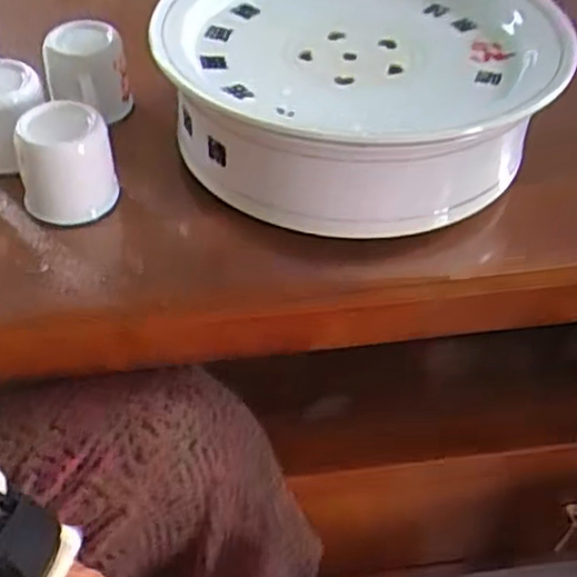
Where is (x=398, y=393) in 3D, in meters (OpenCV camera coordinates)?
(0.087, 0.084, 0.618)

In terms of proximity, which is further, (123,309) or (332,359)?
(332,359)

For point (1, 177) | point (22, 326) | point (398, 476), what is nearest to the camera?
point (22, 326)

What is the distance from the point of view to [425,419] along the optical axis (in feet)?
1.89

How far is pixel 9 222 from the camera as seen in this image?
1.414ft

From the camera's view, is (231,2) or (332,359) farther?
(332,359)

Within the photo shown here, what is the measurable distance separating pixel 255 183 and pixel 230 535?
0.668ft

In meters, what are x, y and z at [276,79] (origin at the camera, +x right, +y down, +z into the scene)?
(-0.007, -0.119, 0.436)

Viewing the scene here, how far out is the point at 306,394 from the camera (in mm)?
579

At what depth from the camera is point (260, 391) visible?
55.0cm

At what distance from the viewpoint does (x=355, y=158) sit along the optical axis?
37.2 cm

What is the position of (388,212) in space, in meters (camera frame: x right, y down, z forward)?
(0.051, -0.039, 0.402)

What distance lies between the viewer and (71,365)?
387mm

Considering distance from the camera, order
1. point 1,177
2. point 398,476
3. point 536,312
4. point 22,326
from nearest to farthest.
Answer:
point 22,326 → point 536,312 → point 1,177 → point 398,476

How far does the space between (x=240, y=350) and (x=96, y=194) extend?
4.78 inches

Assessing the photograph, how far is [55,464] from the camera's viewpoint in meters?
0.36

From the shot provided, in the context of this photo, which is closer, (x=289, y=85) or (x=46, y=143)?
(x=46, y=143)

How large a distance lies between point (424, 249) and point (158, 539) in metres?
0.22

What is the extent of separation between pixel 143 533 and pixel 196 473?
52 mm

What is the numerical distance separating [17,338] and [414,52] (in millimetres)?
281

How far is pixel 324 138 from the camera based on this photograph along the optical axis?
0.36m

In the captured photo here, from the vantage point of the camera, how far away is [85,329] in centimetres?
38.5

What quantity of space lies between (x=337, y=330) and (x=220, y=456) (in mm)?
93
